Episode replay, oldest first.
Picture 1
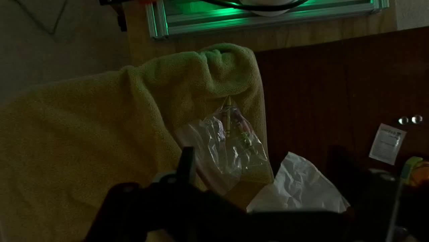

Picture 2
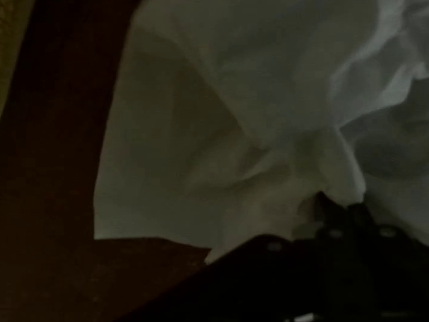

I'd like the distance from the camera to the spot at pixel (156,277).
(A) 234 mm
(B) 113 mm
A

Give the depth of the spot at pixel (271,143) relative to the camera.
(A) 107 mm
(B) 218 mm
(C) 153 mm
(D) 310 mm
C

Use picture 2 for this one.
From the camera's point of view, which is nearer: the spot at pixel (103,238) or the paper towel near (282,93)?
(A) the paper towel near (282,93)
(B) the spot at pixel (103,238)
A

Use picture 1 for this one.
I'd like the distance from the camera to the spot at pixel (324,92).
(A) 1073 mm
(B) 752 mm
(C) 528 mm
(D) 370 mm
C

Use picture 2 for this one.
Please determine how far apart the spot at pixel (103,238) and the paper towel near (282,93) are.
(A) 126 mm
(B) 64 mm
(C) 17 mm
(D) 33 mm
A

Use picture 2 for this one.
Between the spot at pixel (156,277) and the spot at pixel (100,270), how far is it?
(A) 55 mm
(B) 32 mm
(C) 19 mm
B

